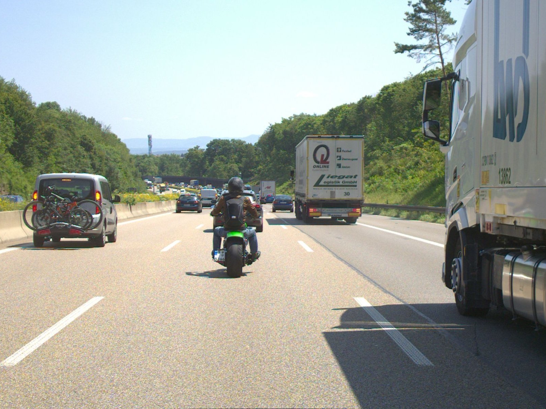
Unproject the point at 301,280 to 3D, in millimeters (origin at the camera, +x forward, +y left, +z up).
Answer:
(18817, -459, -1218)

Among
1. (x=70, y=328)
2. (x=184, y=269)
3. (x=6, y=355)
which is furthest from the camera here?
(x=184, y=269)

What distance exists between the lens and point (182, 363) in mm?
9931

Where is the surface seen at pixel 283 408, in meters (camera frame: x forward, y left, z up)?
(7.98, -0.07, -1.39)

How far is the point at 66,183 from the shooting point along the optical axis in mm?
30138

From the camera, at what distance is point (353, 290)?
17.1m

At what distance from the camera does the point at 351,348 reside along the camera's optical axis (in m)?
10.9

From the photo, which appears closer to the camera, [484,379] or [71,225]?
[484,379]

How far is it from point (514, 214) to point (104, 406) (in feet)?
15.5

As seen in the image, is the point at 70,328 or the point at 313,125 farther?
the point at 313,125

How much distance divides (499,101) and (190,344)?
3966 millimetres

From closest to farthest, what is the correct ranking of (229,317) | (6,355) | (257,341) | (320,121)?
(6,355), (257,341), (229,317), (320,121)

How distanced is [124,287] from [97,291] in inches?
32.3

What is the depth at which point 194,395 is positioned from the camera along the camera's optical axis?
8414 mm

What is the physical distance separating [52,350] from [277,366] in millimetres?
2279

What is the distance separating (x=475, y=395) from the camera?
8.46 m

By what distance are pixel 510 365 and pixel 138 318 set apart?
4752mm

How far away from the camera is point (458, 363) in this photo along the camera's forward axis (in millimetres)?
10049

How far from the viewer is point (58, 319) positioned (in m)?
12.9

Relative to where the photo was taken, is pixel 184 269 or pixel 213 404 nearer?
pixel 213 404

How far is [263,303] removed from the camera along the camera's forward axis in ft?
49.7

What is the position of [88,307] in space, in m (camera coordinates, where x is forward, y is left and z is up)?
(14.22, 2.24, -1.25)

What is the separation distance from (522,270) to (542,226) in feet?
3.75
